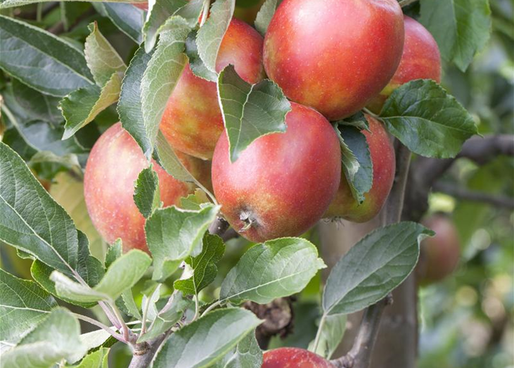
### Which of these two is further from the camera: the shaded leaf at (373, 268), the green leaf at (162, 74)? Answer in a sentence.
Of the shaded leaf at (373, 268) and the green leaf at (162, 74), the more distant from the viewpoint is the shaded leaf.

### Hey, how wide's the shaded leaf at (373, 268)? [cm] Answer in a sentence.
The real width of the shaded leaf at (373, 268) is roughly 3.4 cm.

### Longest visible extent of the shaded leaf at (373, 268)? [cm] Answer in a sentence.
The true length of the shaded leaf at (373, 268), not its pixel size, is 7.8 cm.

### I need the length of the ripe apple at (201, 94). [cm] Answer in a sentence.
Measured along its longest side, the ripe apple at (201, 94) is about 7.5 cm.

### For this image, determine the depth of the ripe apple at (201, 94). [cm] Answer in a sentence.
The depth at the ripe apple at (201, 94) is 55.0 cm.

